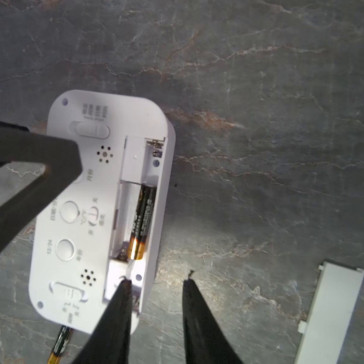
gripper aim correction toward the battery seen at (x=143, y=220):
0.8 cm left, then 1.4 cm up
the battery seen at (x=143, y=220) along-axis offset from the fingertips:
3.2 cm
delta to the alarm seen at (x=83, y=204) (gripper frame):
4.4 cm left, then 1.9 cm up, then 4.0 cm forward
